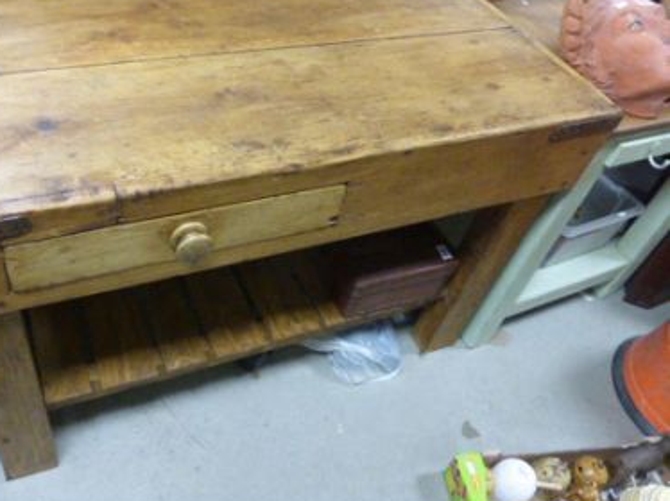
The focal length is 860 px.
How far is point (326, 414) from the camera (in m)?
1.809
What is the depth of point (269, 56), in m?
1.411
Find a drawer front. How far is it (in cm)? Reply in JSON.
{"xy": [169, 238], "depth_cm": 124.3}
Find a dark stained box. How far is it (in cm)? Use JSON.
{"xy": [389, 271], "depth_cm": 169.0}
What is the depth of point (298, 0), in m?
1.557
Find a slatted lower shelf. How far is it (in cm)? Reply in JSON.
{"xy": [180, 326], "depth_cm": 168.8}
